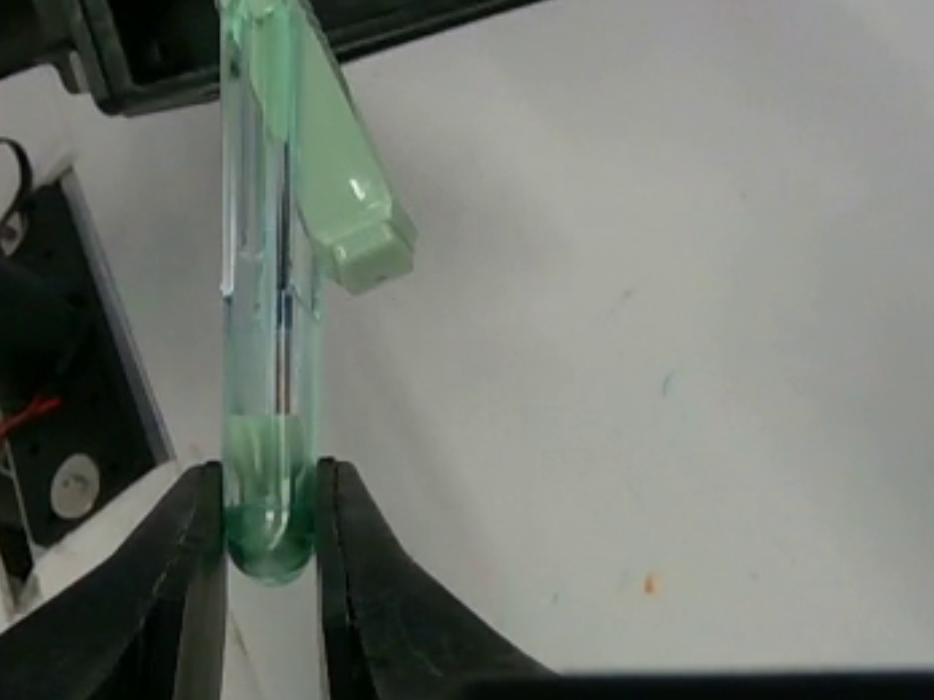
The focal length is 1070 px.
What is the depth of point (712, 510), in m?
0.316
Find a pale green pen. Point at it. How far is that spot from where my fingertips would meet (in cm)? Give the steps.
Where the fingertips would meet: at (273, 486), depth ≈ 14.9 cm
Pale green pen: at (315, 213), depth ≈ 13.8 cm
Forward = object depth − fingertip depth = 13.8 − 14.9 = -1.1 cm
Right of the fingertips ≈ 0.6 cm
Down from the fingertips ≈ -3.7 cm
Distance = √(forward² + right² + down²) = √((-1.1)² + 0.6² + (-3.7)²) = 3.9 cm
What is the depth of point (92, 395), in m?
0.486
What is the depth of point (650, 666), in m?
0.311
